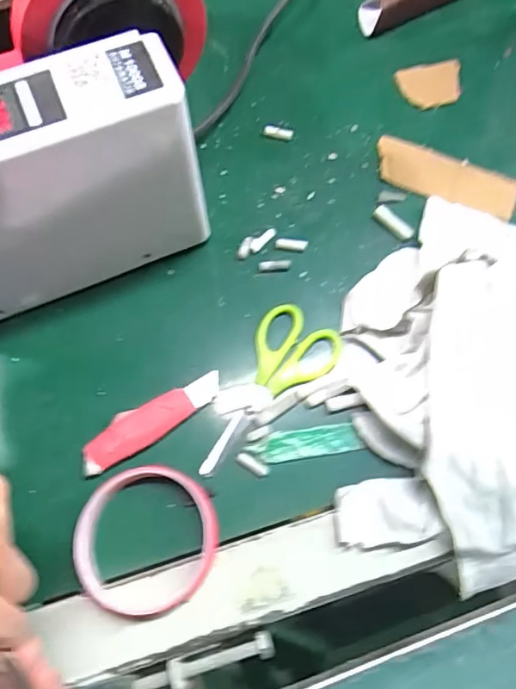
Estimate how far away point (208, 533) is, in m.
0.323
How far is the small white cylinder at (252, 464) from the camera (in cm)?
35.1
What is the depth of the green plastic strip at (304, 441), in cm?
35.6
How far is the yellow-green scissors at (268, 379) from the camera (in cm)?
36.8
